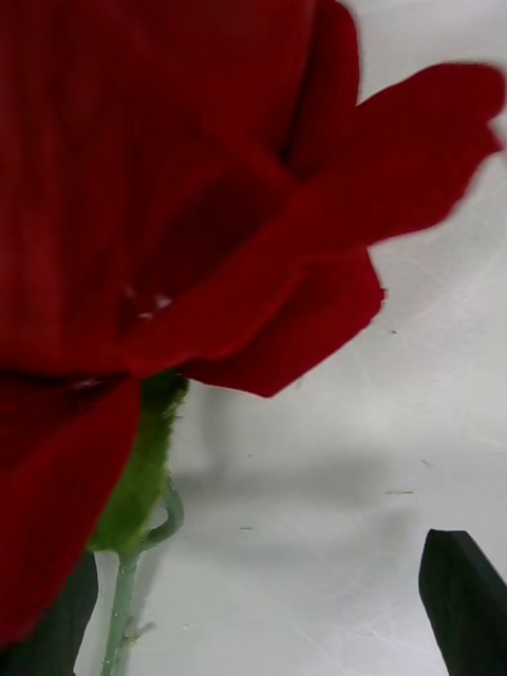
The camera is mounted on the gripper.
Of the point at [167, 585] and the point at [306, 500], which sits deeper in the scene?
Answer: The point at [167, 585].
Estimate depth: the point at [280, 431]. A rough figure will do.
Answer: Around 111 millimetres.
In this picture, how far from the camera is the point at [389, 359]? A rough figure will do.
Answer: Around 99 millimetres.
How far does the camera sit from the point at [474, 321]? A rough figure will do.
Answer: Around 92 millimetres.
